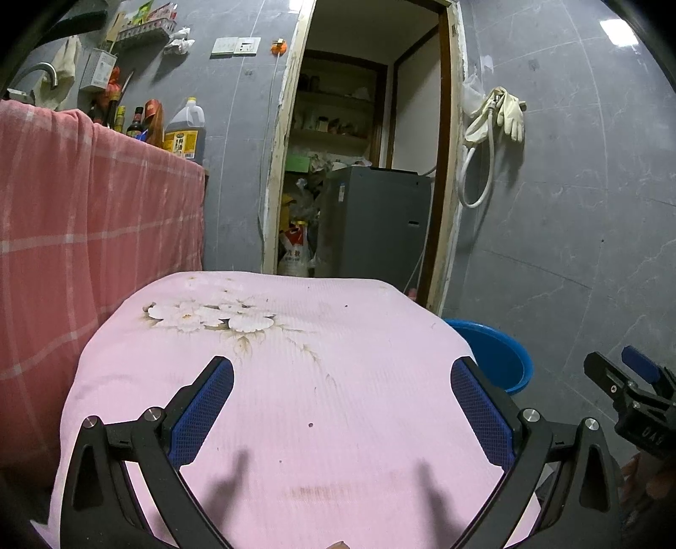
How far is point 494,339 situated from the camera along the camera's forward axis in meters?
0.513

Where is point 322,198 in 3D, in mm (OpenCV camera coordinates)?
(-114, -574, 1652)

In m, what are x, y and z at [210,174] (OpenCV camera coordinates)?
(-0.424, -0.364, 0.722)

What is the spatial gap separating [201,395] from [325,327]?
21.3 centimetres

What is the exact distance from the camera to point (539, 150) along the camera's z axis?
618mm

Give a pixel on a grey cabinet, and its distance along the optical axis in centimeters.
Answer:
[372, 224], 129.9 centimeters

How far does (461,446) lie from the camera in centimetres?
14.0

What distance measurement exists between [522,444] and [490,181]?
1.072 meters

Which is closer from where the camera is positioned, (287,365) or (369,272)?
(287,365)

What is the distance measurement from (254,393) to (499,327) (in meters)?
0.978

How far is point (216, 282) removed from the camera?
0.400 m

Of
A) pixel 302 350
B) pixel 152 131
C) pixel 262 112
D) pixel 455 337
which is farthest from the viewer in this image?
pixel 262 112

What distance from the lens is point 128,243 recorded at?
30.4 cm

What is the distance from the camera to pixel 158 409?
0.064 metres

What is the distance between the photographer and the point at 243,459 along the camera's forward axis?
0.119 metres

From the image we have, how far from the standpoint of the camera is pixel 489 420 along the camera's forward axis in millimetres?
69

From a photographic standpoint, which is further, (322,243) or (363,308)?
(322,243)

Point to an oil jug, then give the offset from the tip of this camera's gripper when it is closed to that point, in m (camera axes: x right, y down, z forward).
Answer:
[186, 135], offset (-0.464, -0.489, 0.458)

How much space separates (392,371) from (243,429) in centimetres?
13.9

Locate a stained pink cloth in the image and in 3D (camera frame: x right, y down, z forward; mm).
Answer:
(296, 380), at (-34, 76, 195)
